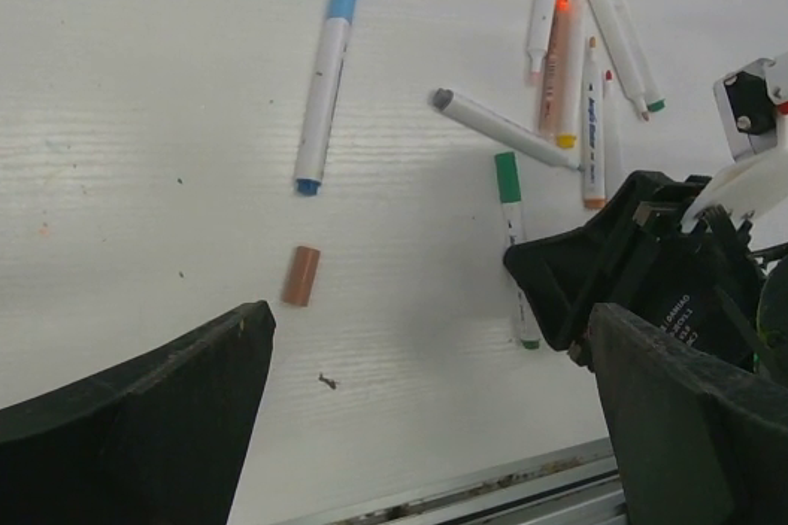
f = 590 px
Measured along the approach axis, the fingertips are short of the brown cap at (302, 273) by 9.8 centimeters.
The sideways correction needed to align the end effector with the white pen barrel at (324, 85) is 6.0 centimeters left.
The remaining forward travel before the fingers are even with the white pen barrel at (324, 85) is 17.4 centimeters.
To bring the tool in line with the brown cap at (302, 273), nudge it left.
